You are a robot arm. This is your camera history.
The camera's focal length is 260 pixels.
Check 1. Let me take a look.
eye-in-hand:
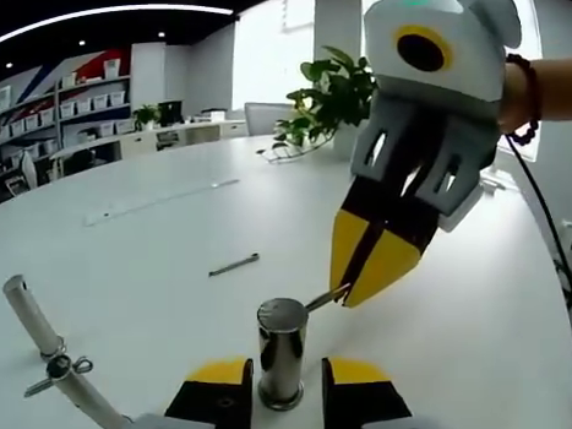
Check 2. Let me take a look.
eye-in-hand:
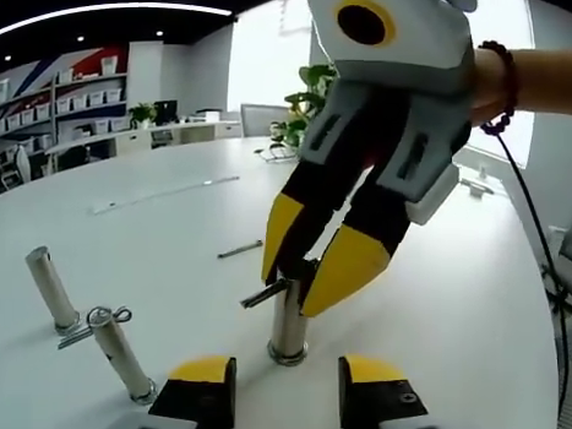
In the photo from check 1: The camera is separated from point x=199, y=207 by 36.3 centimetres.
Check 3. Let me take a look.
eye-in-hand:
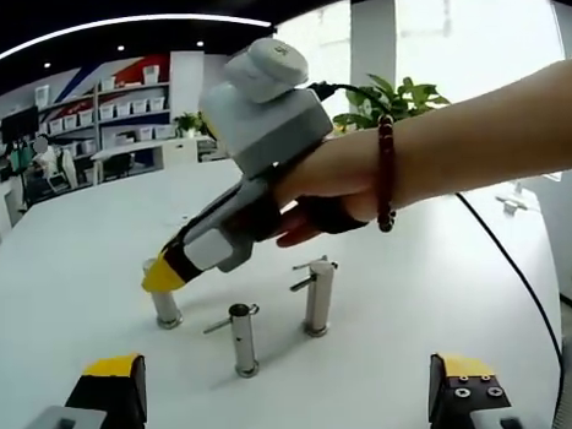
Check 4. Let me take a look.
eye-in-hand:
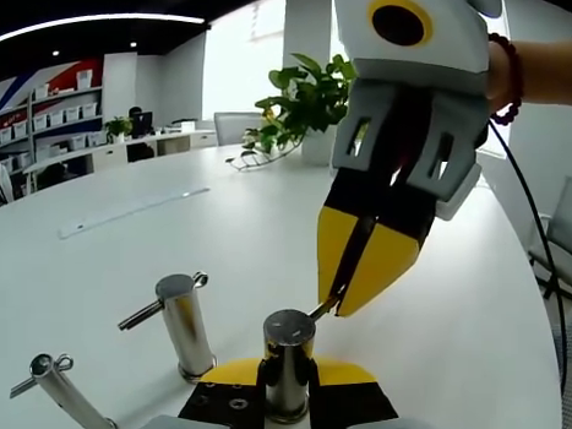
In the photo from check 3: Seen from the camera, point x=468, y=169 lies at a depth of 12.3 centimetres.
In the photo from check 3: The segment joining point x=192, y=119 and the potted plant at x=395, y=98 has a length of 295.7 centimetres.
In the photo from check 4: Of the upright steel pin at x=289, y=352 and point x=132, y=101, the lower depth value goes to the upright steel pin at x=289, y=352.
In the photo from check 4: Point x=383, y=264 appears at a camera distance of 10.4 centimetres.
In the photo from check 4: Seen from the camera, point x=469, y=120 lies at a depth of 9.6 centimetres.
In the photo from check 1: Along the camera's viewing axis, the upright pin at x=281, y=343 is 8.8 centimetres out.
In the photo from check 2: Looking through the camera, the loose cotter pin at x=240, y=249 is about 25.7 centimetres away.
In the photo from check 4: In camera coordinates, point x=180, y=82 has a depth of 427.9 centimetres.
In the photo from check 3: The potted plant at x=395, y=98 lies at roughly 74.7 centimetres from the camera.
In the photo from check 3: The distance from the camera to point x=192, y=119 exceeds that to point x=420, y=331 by 289.6 centimetres.
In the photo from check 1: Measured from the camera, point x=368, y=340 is 15.5 centimetres away.
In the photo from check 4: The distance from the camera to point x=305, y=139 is 73.5 centimetres.
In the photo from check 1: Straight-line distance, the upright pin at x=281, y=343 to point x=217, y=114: 403.0 centimetres.
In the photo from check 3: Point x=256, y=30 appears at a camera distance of 408.5 centimetres.
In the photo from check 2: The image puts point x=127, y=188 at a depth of 44.2 centimetres.
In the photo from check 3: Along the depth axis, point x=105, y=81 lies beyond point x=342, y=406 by 342.4 centimetres.
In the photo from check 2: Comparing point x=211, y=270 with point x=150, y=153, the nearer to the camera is point x=211, y=270.
